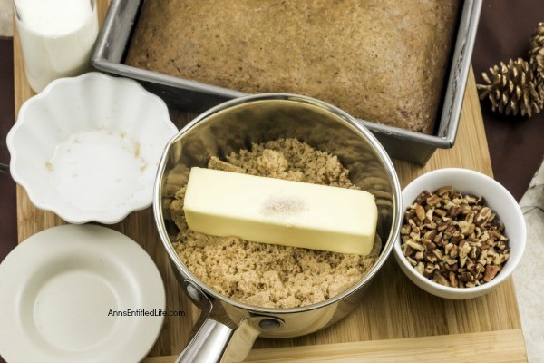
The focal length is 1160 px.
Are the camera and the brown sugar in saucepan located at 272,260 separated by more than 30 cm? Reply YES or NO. YES
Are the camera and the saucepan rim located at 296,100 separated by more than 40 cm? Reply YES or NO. YES
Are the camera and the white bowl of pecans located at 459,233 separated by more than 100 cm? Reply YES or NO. NO
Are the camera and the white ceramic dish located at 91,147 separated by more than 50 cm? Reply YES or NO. YES
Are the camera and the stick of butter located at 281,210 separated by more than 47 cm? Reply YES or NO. YES
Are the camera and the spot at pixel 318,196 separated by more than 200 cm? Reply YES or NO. NO
